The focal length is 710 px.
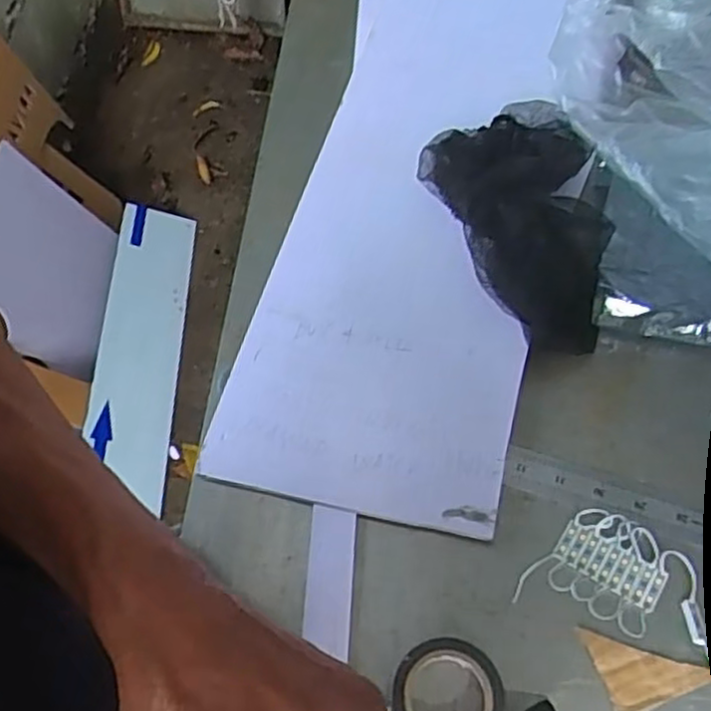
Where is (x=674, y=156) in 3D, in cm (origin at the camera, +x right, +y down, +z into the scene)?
(23.6, -14.7, 52.4)

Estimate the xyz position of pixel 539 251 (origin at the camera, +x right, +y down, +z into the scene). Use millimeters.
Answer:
(133, -75, 514)

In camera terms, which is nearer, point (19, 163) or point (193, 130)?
point (19, 163)

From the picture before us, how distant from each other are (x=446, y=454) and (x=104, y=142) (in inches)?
61.06

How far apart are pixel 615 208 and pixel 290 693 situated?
440 mm

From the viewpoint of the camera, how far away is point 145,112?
69.91 inches

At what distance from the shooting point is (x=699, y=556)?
430 mm

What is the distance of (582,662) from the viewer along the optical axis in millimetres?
409

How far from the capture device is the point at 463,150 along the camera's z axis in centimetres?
56.2

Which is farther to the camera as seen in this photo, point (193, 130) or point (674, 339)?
point (193, 130)

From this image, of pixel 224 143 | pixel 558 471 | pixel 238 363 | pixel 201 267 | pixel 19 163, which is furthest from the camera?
pixel 224 143

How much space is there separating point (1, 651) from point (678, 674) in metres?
0.351

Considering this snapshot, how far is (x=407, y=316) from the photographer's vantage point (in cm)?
51.9

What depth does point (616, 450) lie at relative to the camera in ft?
1.555

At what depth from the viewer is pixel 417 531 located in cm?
45.0

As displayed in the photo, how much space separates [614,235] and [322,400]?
248mm

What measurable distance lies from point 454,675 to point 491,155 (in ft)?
1.206

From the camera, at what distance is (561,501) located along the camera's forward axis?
17.97 inches

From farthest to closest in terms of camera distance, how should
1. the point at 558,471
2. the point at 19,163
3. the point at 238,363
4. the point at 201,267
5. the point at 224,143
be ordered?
1. the point at 224,143
2. the point at 201,267
3. the point at 19,163
4. the point at 238,363
5. the point at 558,471

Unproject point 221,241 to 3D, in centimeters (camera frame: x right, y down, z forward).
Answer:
(-29.8, -25.4, 158.1)

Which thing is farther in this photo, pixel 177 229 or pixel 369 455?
pixel 177 229

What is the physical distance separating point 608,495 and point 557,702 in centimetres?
12.9

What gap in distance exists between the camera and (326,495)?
46.5cm
